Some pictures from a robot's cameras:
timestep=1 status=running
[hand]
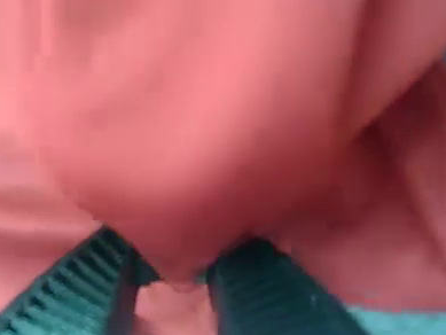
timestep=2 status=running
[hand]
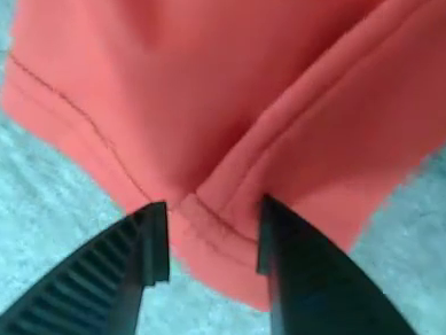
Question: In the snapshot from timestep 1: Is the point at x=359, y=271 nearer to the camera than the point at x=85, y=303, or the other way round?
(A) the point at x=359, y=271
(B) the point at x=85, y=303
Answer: (B)

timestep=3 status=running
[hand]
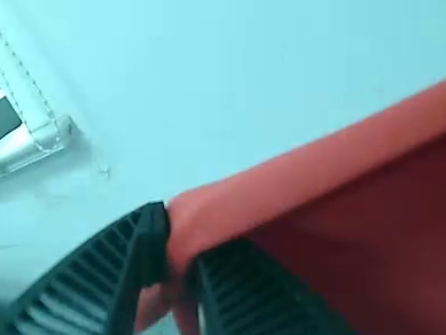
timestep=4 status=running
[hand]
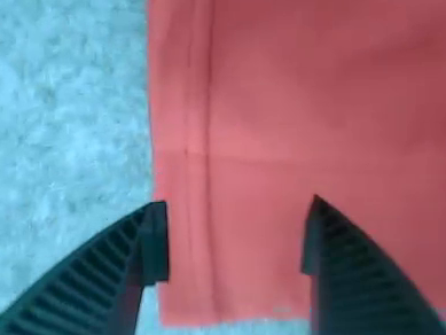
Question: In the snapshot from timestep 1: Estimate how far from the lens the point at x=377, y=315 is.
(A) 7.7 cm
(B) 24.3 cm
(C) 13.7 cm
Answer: (C)

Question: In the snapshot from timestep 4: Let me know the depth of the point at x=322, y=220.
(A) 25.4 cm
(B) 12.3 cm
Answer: (B)

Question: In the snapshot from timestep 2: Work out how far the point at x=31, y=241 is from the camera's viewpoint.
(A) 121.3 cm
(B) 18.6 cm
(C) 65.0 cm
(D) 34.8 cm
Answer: (B)

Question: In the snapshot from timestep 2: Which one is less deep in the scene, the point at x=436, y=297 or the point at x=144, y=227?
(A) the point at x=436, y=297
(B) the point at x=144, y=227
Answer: (B)

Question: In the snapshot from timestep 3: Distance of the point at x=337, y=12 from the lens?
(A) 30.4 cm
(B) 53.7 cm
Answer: (B)

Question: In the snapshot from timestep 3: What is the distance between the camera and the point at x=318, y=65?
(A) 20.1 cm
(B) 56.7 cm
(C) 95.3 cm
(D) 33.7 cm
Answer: (B)

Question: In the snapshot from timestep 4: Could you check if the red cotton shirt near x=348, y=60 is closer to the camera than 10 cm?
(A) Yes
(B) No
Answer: (B)

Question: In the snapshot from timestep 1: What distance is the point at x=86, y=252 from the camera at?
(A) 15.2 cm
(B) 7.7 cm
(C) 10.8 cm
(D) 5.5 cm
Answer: (C)

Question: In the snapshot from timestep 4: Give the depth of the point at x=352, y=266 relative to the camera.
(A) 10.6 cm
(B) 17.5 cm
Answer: (A)

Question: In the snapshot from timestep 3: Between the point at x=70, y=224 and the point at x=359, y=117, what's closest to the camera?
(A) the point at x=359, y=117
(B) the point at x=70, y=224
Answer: (A)

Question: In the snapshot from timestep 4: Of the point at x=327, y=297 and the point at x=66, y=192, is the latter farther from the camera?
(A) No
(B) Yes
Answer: (B)

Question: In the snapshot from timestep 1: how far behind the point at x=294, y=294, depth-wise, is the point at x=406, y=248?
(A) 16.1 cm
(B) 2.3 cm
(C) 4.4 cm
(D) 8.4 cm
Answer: (B)

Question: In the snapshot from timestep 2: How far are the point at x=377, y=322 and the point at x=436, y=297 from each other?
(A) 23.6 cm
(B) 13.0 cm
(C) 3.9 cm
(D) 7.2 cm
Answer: (D)

